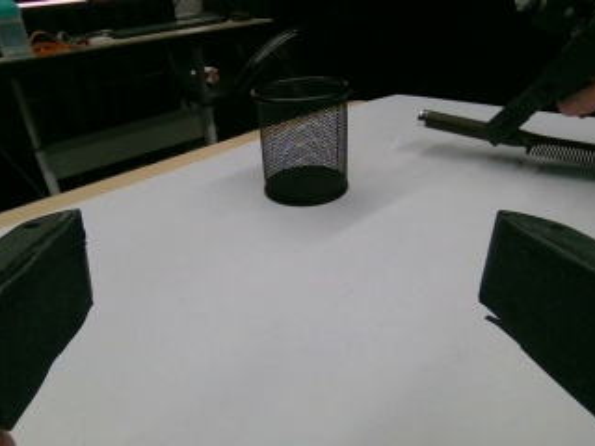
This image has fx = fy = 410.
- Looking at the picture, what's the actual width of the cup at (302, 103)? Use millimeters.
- around 78 millimeters
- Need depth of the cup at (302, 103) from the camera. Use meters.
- around 0.329 meters
